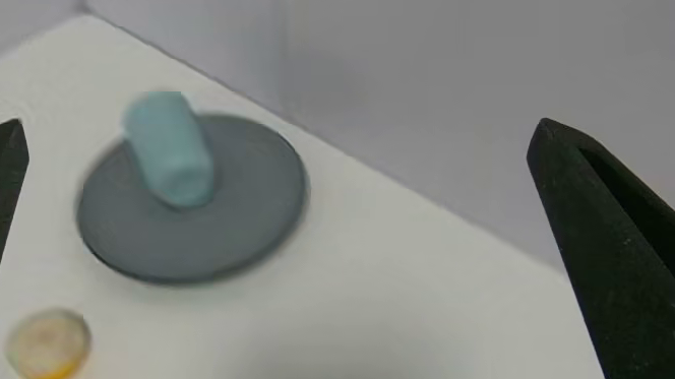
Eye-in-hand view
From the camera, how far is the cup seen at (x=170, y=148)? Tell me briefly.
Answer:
The range from the camera to the cup seen at (x=170, y=148) is 61.4 cm.
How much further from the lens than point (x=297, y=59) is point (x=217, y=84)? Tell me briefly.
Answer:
From the viewpoint, point (x=217, y=84) is farther than point (x=297, y=59) by approximately 15.1 cm.
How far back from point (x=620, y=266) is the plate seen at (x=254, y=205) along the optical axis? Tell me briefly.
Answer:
The plate seen at (x=254, y=205) is more remote from the camera than point (x=620, y=266) by 55.6 cm.
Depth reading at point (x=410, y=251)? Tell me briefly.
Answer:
From where the picture was taken, point (x=410, y=251) is about 64.8 cm away.
